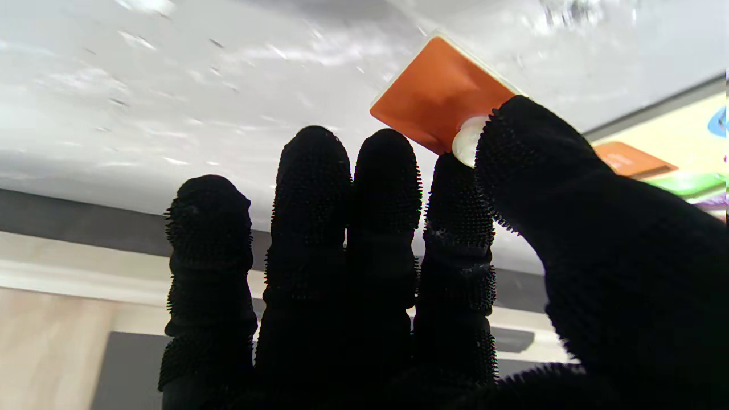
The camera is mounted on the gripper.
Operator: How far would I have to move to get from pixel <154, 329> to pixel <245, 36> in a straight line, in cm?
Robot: ~42.7 cm
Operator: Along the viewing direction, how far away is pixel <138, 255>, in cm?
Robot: ~40.9 cm
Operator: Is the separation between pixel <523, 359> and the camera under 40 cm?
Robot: no
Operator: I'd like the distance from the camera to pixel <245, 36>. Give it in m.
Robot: ~0.110 m
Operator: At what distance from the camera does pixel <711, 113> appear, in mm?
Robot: ~121 mm
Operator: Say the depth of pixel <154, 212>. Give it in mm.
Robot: ~413 mm
